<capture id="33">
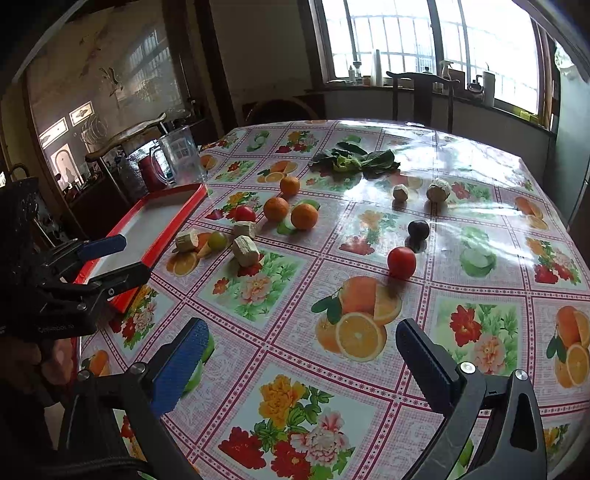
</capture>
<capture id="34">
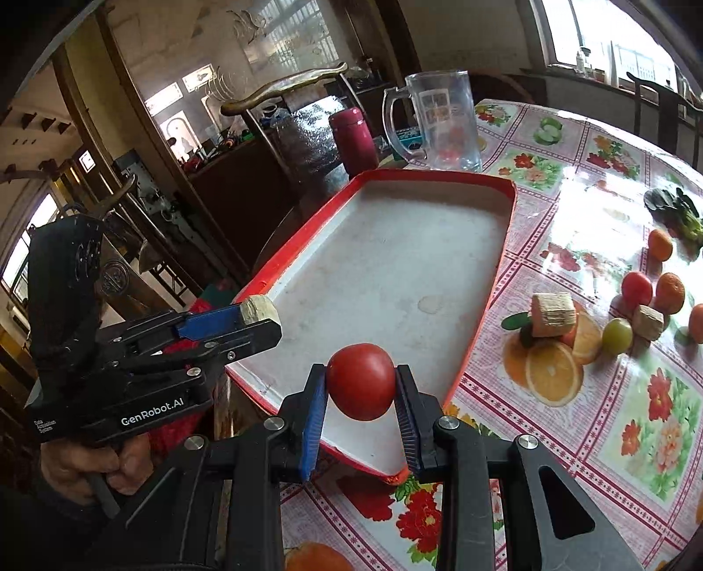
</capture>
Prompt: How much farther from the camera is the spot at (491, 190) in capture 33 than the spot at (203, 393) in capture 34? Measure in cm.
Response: 17.8

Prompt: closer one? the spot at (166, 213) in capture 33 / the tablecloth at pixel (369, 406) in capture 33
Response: tablecloth at pixel (369, 406) in capture 33

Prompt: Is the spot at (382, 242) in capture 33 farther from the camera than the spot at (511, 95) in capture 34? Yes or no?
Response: No.

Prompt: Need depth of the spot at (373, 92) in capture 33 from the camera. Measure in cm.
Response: 119.4

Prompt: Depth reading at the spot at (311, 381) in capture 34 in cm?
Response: 10.4

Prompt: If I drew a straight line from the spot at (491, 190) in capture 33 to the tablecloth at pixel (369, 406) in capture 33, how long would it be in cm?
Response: 38.5

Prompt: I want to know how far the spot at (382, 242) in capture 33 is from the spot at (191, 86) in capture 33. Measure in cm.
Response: 189.2

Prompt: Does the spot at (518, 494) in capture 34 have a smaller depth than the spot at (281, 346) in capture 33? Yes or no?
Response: Yes.

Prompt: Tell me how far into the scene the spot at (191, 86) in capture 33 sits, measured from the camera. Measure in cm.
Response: 125.8

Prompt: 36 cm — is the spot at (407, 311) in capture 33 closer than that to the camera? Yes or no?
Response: Yes.

